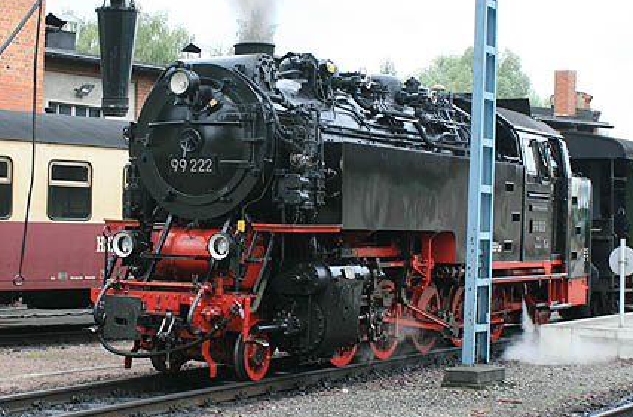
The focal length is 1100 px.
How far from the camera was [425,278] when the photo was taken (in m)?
13.0

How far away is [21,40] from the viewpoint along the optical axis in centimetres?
2073

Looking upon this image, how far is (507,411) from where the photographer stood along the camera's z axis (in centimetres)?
993

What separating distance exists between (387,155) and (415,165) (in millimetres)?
643

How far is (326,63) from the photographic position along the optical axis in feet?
38.6

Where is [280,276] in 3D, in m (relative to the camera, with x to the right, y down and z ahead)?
(-0.36, 0.67, 10.75)

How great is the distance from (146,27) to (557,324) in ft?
120

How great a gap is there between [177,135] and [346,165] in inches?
69.0

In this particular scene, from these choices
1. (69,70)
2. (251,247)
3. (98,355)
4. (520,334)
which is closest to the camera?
(251,247)

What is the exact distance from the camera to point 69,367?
39.6ft

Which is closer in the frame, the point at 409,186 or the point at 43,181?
the point at 409,186

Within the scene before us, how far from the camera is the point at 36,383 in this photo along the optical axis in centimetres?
1076

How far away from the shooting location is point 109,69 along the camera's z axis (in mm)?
6054

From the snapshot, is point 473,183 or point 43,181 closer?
point 473,183

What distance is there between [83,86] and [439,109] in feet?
41.9

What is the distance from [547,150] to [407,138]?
3.53m

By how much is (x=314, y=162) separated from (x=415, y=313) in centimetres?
312

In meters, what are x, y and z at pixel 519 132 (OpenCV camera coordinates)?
(2.60, -0.98, 14.43)

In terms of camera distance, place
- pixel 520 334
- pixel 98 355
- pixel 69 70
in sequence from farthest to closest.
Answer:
pixel 69 70, pixel 520 334, pixel 98 355

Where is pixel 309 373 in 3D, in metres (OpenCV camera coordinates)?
(-0.07, 1.67, 11.16)

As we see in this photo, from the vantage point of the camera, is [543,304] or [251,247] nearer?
[251,247]

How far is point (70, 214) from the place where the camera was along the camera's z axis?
49.1ft

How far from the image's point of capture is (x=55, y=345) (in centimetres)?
1424
